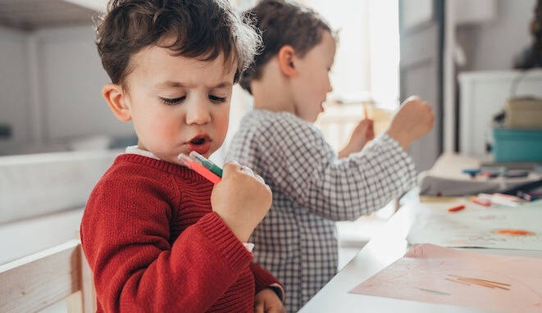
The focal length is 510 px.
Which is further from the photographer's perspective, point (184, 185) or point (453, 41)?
point (453, 41)

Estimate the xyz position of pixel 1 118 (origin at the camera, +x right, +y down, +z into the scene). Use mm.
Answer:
(-929, -131, 1756)

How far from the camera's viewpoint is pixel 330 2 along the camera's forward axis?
411cm

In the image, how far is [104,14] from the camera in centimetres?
61

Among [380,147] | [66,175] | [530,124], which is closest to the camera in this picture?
[380,147]

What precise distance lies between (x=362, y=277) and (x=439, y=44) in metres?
1.95

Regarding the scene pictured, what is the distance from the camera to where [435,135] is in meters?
2.39

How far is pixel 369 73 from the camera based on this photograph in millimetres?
4160

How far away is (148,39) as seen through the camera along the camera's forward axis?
547 mm

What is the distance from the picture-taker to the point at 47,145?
1616 mm

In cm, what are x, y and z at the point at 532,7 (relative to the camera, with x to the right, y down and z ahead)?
(127, -73, 248)

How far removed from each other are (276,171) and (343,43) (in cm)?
350

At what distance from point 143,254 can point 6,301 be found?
0.14m

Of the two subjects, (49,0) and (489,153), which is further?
(489,153)

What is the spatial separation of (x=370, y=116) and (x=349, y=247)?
67.6 inches

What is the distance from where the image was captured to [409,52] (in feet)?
8.16

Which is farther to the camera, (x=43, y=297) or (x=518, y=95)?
(x=518, y=95)

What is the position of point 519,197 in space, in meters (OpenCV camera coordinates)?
(0.50, 0.08, 1.02)

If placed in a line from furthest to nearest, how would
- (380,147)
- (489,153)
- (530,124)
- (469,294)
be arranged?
1. (489,153)
2. (530,124)
3. (380,147)
4. (469,294)

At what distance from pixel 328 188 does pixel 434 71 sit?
1623 mm

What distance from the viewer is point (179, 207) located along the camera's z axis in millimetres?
564

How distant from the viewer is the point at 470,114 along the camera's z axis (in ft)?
7.40

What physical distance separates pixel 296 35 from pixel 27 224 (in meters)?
0.79
